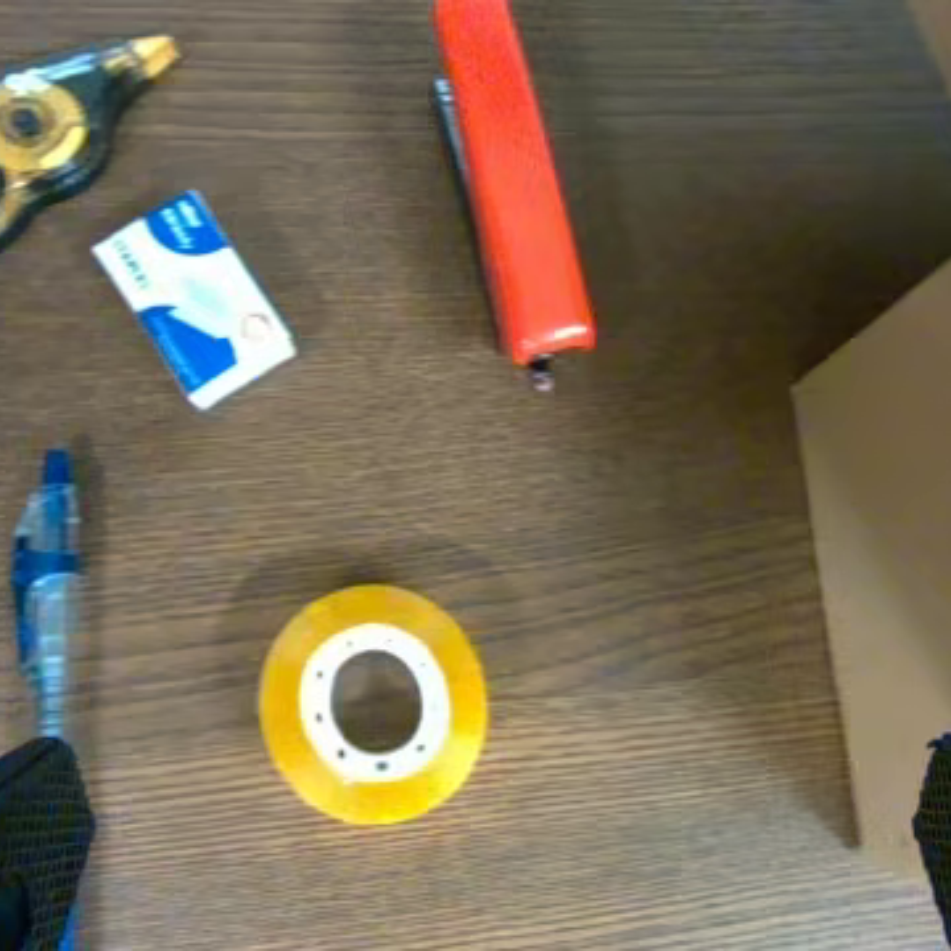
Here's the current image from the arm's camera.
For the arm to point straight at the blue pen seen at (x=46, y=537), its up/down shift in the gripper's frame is 3.5 centimetres down.
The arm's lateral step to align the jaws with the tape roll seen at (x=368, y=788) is 3.3 centimetres left.
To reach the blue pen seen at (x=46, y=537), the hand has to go left.
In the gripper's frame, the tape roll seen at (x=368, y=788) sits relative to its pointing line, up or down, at 8.0 centimetres down.
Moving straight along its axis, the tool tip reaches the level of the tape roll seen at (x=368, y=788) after 7.7 centimetres.
